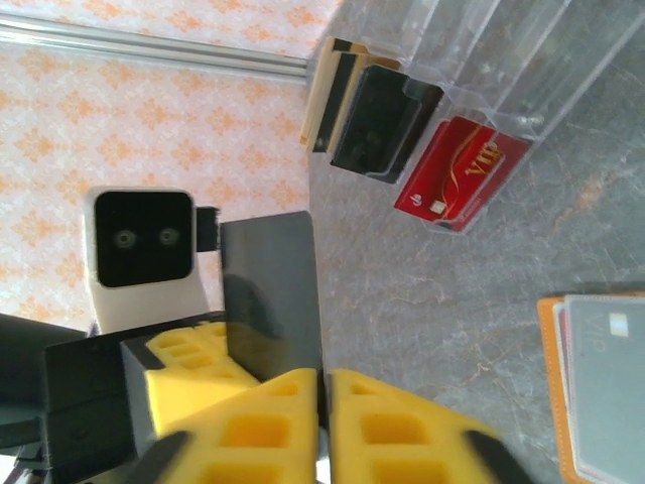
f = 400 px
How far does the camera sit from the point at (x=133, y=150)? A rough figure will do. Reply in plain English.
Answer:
Somewhere near 70 cm.
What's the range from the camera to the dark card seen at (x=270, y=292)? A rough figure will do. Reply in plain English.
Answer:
It's about 11 cm away.
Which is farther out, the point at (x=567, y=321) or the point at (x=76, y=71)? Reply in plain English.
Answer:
Probably the point at (x=76, y=71).
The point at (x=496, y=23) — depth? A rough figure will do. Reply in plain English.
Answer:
Depth: 28 cm.
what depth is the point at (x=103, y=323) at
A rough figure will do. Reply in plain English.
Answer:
The point at (x=103, y=323) sits about 16 cm away.
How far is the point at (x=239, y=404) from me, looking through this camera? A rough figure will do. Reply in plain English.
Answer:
Looks like 7 cm.
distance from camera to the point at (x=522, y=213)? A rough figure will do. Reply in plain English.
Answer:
The point at (x=522, y=213) sits about 26 cm away.
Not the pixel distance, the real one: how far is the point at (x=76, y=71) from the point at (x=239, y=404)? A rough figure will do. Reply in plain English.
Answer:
They're about 82 cm apart.
